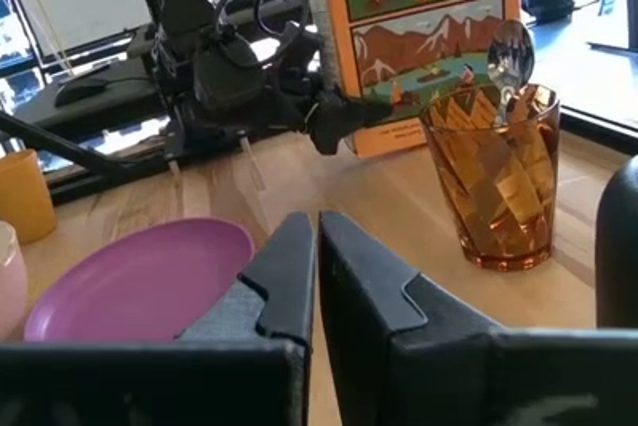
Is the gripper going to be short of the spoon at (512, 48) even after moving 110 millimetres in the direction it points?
yes
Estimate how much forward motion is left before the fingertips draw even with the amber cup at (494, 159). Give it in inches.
around 8.1 inches
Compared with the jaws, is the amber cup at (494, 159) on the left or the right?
right
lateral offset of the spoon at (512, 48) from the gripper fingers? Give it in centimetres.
right: 15.9 centimetres
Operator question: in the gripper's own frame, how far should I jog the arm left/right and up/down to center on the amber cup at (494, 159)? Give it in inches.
right: 5.2 inches, then down: 2.7 inches
